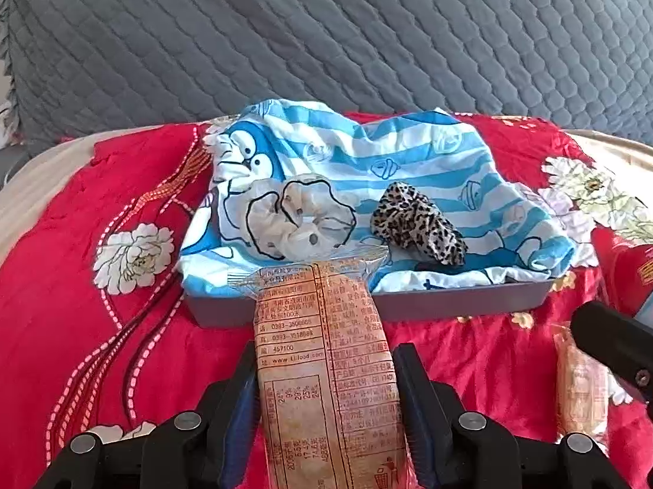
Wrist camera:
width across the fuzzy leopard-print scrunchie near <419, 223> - 4.9 cm
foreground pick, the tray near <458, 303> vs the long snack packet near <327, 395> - The long snack packet
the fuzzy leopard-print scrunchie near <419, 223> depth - 29.7 cm
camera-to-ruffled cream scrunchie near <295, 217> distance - 33.0 cm
